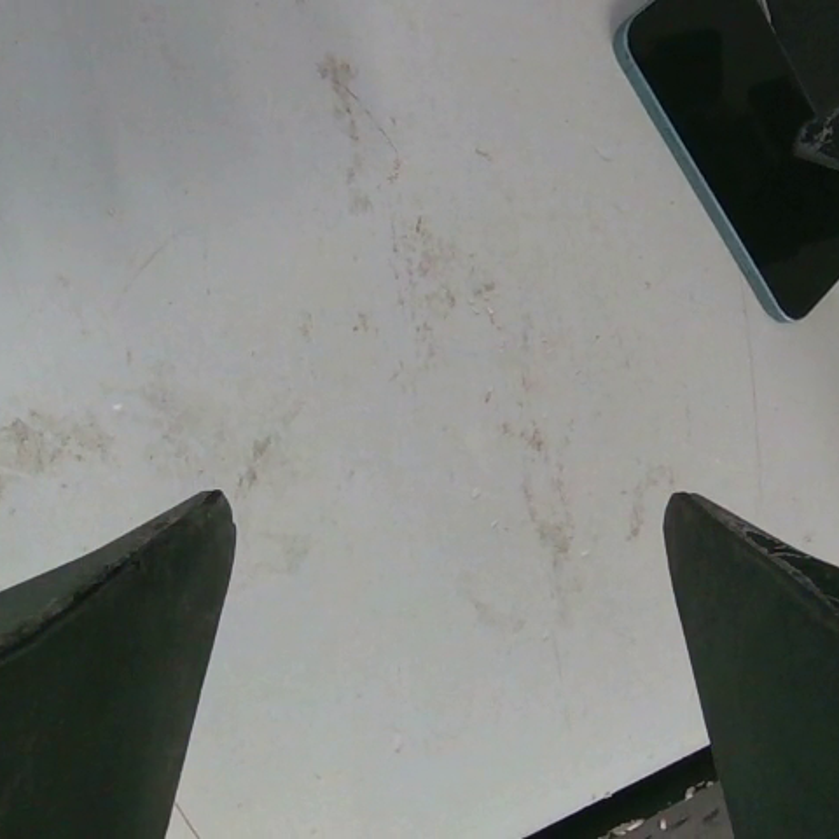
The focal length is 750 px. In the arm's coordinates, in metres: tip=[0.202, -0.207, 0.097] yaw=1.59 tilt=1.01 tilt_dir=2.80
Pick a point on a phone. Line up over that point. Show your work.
Phone: at (698, 51)
Where the gripper would land: (299, 487)
Error right in the picture ≈ 0.160 m
Error up in the picture ≈ 0.172 m
Picture right, in the arm's axes = (cos(yaw), sin(yaw)) = (cos(1.59), sin(1.59)) = (-0.019, 1.000)
Picture up, in the arm's axes = (-sin(yaw), cos(yaw)) = (-1.000, -0.019)
Move = error right × picture right + error up × picture up = 0.160 × (-0.019, 1.000) + 0.172 × (-1.000, -0.019) = (-0.175, 0.157) m
New position = tip + move = (0.202, -0.207) + (-0.175, 0.157) = (0.027, -0.050) m
Distance to move = √((-0.175)² + 0.157²) = 0.235 m
Lined up to begin with (within 0.02 m)? 0.235 ≥ 0.02, so no
